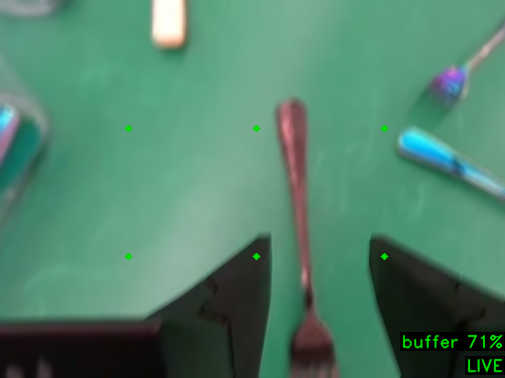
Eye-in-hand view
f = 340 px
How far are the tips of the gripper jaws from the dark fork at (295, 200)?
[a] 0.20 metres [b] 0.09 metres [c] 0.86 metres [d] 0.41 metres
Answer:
b
